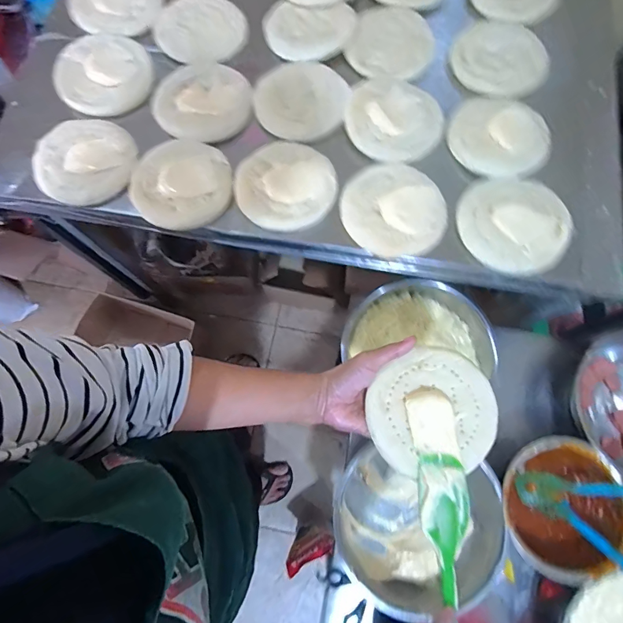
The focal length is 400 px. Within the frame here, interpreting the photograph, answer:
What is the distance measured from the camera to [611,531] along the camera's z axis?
0.629 meters

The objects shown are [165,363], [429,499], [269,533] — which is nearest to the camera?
[165,363]

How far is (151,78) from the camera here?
2.103ft

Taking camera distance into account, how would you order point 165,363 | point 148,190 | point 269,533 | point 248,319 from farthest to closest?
point 248,319 → point 269,533 → point 148,190 → point 165,363

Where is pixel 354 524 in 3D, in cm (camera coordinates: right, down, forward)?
(7.2, 35.8, 67.0)

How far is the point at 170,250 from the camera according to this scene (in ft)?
3.341

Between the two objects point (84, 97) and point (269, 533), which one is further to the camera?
point (269, 533)

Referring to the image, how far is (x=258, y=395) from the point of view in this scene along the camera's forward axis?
41.7 centimetres

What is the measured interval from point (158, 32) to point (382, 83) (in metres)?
0.387

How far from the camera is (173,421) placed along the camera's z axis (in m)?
0.368

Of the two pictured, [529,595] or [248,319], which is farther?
[248,319]

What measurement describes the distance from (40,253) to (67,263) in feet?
1.016

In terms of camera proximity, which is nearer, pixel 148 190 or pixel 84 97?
pixel 148 190

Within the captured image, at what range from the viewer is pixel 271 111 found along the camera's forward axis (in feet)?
2.074

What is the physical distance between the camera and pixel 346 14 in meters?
0.685

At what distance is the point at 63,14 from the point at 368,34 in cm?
53.1

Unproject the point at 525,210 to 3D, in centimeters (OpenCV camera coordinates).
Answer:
(29.7, -14.1, 55.4)

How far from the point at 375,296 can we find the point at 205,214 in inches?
12.63

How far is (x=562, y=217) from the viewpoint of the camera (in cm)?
55.4

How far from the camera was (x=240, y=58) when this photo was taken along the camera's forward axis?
667mm

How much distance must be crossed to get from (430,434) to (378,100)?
49.1cm

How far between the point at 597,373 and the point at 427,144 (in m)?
0.529

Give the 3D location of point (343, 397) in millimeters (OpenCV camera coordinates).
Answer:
(36, 95, 441)
